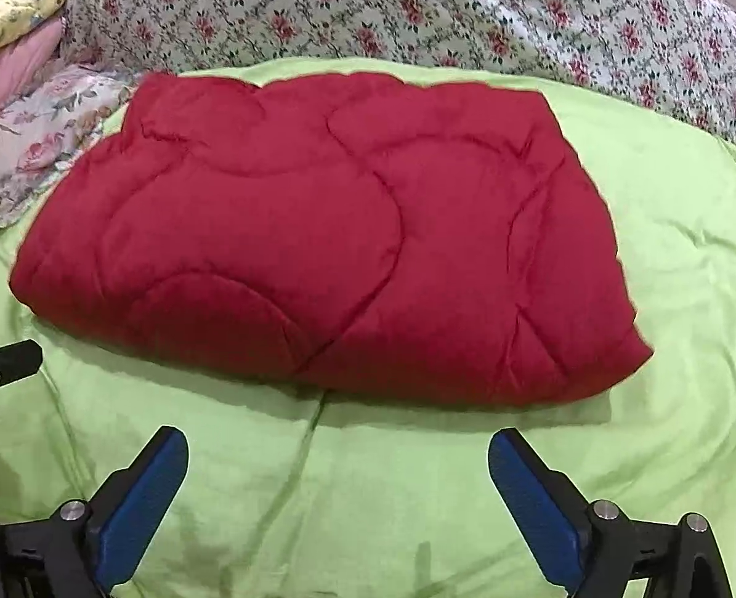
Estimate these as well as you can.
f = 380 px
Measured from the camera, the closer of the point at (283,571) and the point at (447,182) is the point at (283,571).
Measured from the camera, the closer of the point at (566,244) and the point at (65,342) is the point at (566,244).
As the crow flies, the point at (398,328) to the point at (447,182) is 101 mm.
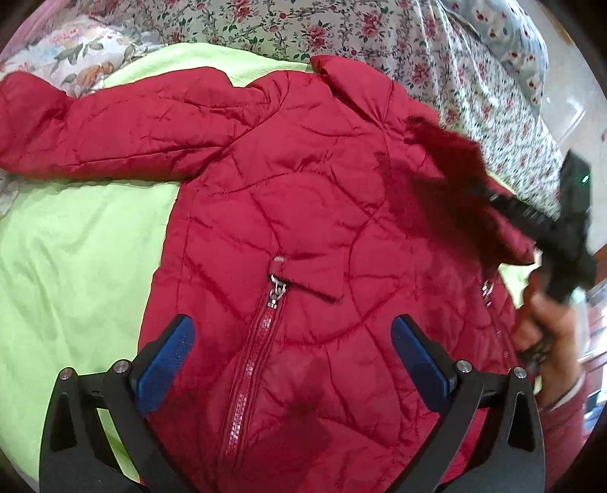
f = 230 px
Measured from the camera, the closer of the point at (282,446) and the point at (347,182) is the point at (282,446).
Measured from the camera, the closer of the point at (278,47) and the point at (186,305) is the point at (186,305).
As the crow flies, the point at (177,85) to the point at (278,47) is 233 mm.
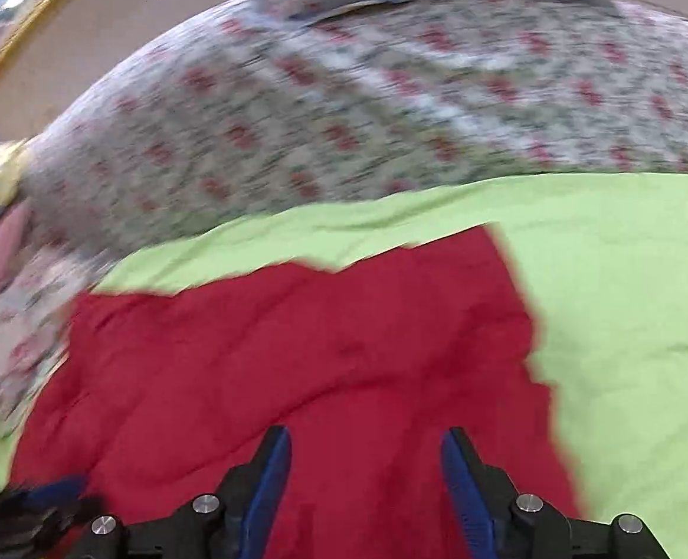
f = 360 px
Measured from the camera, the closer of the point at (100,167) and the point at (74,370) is the point at (74,370).
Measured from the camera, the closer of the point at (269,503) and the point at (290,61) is the point at (269,503).
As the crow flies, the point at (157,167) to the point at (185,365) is 432 mm.
